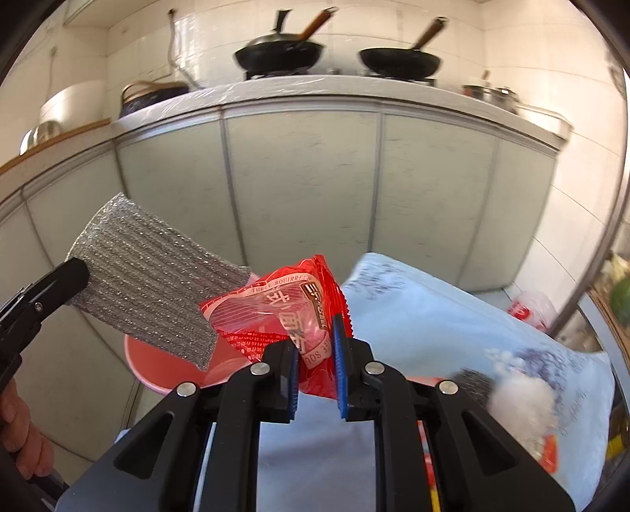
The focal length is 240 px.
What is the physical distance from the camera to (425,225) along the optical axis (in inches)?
27.47

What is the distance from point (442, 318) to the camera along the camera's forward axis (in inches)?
10.89

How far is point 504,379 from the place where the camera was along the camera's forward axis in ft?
0.641

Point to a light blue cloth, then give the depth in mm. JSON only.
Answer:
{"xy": [425, 315], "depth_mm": 285}

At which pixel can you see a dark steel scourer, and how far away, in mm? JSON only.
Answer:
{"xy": [472, 384], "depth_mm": 167}

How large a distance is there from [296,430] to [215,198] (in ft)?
2.024

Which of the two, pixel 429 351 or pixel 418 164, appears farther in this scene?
pixel 418 164

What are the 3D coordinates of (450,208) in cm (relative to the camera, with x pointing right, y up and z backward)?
(41.8, 16.1, -66.1)

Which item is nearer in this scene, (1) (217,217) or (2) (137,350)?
(2) (137,350)

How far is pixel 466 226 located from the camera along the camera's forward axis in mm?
701

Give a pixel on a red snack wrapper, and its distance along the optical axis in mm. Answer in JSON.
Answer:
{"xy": [275, 310], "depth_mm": 121}

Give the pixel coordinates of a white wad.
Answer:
(519, 398)

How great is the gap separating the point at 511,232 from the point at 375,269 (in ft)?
2.559

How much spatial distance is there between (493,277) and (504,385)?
0.867 metres

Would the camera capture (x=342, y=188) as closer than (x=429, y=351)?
No

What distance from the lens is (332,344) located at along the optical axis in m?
0.114

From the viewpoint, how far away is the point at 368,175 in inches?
23.91

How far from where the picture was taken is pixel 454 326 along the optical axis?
26.5cm

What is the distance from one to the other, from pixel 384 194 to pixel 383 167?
81mm

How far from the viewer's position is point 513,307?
2.282 ft

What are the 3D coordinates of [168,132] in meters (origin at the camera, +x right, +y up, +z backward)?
(-0.397, 0.344, -0.499)

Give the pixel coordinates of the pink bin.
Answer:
(157, 373)
